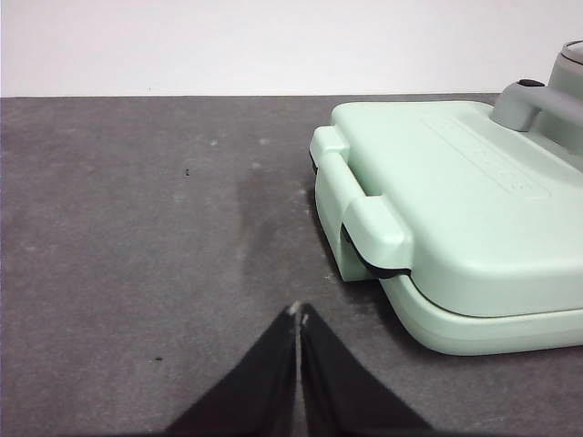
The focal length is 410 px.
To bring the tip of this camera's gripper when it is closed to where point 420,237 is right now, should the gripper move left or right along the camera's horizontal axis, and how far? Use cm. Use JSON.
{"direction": "right", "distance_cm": 6.5}

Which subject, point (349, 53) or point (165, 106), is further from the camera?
point (349, 53)

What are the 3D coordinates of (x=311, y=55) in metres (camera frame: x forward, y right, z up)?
(0.678, 0.021, 0.267)

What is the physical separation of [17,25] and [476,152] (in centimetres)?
63.8

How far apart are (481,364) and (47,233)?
0.347 m

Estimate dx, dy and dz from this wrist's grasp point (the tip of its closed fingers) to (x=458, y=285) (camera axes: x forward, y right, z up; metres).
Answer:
(0.082, 0.078, -0.003)

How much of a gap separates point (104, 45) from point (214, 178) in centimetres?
33.9

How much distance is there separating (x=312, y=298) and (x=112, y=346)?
134mm

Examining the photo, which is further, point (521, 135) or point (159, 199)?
point (159, 199)

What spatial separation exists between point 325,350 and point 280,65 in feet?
2.135

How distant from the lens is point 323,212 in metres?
0.332

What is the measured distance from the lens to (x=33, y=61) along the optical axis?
24.04 inches

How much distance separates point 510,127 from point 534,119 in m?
0.018

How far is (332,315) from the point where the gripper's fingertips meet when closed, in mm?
168

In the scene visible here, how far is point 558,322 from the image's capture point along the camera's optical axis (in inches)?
8.70

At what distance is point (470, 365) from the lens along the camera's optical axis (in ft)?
0.837

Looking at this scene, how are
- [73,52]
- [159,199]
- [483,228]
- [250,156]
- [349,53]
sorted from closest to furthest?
[483,228], [159,199], [250,156], [73,52], [349,53]

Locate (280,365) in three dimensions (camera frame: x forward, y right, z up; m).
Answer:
(0.086, -0.004, -0.030)

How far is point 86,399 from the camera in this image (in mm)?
228

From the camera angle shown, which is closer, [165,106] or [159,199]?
[159,199]

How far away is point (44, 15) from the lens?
1.912 ft

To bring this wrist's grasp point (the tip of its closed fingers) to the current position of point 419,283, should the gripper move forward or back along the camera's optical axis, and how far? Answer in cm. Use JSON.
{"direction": "forward", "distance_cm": 10.0}

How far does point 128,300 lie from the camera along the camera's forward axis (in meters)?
0.289

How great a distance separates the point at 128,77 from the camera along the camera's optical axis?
25.44 inches

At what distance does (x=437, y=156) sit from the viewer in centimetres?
29.6

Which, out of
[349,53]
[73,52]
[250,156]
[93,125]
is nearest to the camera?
[250,156]

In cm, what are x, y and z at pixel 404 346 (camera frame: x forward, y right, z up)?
(26.5, 6.8, -8.2)
